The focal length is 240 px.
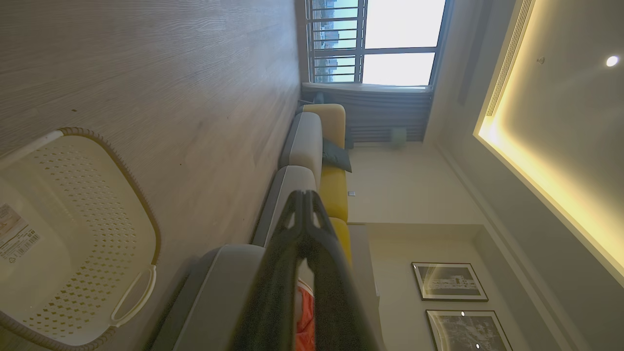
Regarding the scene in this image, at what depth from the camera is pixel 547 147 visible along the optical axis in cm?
253.3

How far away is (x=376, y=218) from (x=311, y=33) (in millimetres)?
2920

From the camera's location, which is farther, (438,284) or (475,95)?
(475,95)

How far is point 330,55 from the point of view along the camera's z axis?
12.877 ft

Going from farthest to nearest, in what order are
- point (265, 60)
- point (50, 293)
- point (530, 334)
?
point (530, 334)
point (265, 60)
point (50, 293)

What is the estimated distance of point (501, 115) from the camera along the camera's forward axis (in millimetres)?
3130

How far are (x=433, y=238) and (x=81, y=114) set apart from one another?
11.017 ft

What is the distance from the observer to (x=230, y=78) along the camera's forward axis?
1178 millimetres

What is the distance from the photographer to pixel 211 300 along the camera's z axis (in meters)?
0.66

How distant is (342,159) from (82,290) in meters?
2.80

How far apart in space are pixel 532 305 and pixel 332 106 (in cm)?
300.5

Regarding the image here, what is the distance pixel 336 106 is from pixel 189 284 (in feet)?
9.42

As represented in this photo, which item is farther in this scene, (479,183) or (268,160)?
(479,183)

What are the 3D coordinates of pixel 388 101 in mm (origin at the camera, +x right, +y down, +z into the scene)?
(1336, -1120, 3998)

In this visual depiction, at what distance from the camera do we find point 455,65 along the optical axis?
3778 mm

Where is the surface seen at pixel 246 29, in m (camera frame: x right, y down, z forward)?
(-0.374, -0.823, 1.401)

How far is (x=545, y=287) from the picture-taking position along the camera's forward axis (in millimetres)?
2230

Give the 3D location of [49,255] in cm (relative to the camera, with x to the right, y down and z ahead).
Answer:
(-45.2, 15.3, 39.3)

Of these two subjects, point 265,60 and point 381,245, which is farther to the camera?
point 381,245

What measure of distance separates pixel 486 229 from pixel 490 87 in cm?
184.7

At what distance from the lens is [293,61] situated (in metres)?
3.02

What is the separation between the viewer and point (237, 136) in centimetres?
127.2

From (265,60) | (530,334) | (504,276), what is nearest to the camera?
(265,60)
